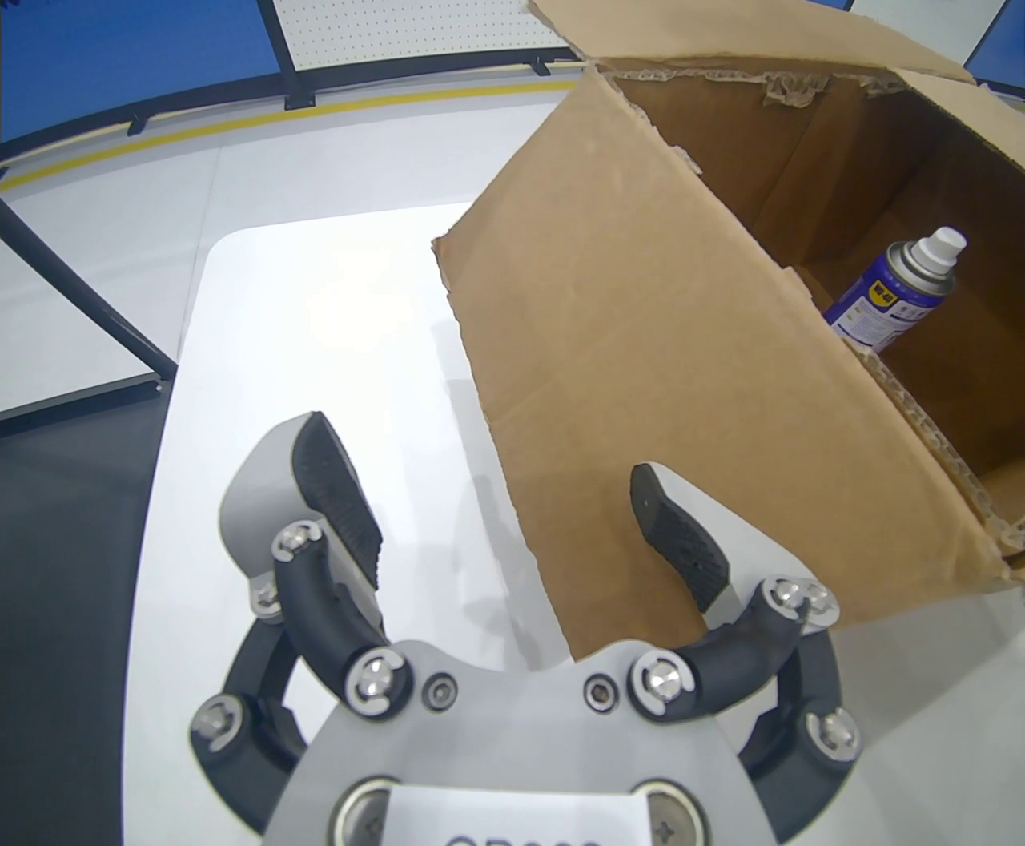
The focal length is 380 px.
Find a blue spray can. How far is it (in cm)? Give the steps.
Location: (898, 292)
Edges: (875, 259), (928, 312)
Size in pixels = sqrt((928 - 875)^2 + (312 - 259)^2) = 75 px
Physical size: about 4.3 cm
Depth = focal length * physical size / size in pixels = 380 * 4.3 / 75 = 21.8 cm
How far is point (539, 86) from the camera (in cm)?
173.5
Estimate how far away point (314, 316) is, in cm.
29.7
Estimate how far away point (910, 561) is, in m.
0.087
